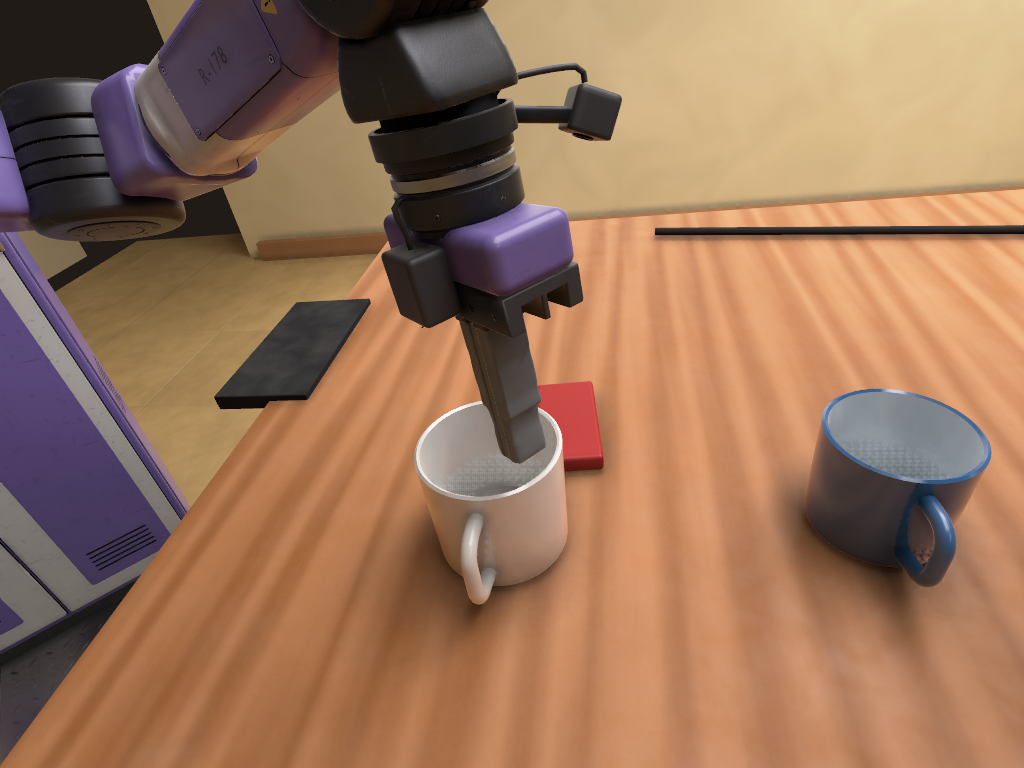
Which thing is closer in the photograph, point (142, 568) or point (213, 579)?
point (213, 579)

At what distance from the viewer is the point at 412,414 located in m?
0.634

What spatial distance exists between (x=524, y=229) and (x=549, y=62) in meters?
2.550

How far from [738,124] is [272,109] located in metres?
2.643

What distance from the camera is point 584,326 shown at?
0.743m

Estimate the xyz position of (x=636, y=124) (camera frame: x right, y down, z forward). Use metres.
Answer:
(0.548, -1.142, 2.548)

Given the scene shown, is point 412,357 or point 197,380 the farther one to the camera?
point 197,380

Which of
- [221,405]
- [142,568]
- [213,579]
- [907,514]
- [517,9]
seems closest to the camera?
[907,514]

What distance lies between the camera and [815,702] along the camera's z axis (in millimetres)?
352

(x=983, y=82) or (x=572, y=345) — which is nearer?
(x=572, y=345)

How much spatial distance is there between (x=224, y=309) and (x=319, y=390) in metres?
2.283

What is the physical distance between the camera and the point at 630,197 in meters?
2.738

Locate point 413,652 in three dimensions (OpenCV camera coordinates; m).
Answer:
(-0.070, 0.190, 0.409)

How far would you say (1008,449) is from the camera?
1.623 ft

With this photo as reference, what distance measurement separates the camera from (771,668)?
0.371m

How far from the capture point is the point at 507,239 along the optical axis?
0.249 metres

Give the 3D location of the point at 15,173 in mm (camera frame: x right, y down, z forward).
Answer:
(-341, -145, 398)

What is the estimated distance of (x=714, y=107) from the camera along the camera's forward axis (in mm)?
2472

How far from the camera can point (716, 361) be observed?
648 mm

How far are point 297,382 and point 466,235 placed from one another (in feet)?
1.659

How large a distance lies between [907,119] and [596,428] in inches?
105.86

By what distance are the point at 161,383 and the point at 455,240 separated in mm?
2326

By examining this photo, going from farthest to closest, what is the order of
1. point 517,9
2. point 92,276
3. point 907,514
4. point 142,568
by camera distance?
point 92,276 > point 517,9 > point 142,568 > point 907,514
